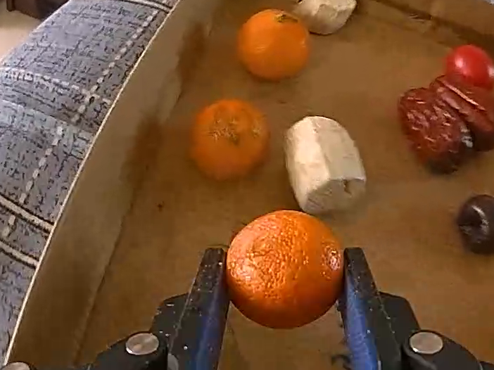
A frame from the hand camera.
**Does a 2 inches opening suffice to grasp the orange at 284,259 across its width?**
Yes.

